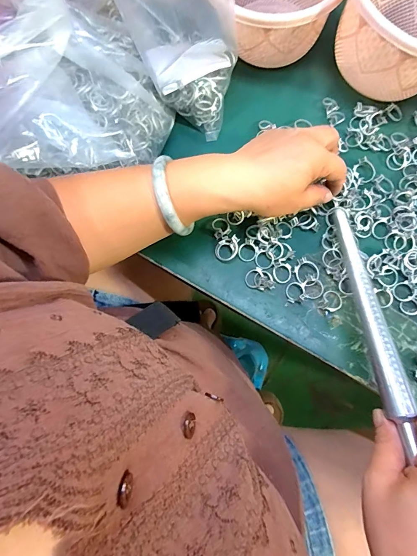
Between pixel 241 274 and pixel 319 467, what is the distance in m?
0.28

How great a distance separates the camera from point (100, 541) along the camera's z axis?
0.462 feet

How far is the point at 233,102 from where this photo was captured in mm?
365

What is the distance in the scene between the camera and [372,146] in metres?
0.34

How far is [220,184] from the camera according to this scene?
257 millimetres

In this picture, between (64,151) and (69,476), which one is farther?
(64,151)

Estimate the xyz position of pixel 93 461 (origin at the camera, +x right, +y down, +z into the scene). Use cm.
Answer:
(-4.3, 7.0, 13.8)

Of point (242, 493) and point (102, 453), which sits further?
point (242, 493)

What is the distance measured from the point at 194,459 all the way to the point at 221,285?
16.6 cm

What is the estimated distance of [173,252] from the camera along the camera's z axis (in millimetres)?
337

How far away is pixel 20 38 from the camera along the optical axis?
0.907ft

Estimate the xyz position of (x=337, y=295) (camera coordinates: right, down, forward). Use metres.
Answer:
(0.121, 0.015, 0.306)

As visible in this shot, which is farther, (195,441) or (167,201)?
(167,201)

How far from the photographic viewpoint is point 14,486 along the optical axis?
117 millimetres

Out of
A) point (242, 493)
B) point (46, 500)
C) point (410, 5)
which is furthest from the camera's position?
point (410, 5)

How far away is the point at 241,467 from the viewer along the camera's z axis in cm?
19.0

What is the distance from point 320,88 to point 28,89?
30.1 cm

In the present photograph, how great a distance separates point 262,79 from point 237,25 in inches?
2.78

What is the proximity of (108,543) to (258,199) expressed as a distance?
0.724 feet

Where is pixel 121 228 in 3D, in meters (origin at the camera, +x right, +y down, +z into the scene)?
(-0.069, -0.041, 0.277)

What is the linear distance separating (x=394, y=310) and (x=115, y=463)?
0.874 ft

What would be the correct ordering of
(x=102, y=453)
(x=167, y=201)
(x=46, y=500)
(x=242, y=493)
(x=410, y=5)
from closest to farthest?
(x=46, y=500) → (x=102, y=453) → (x=242, y=493) → (x=167, y=201) → (x=410, y=5)

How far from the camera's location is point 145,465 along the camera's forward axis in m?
0.16
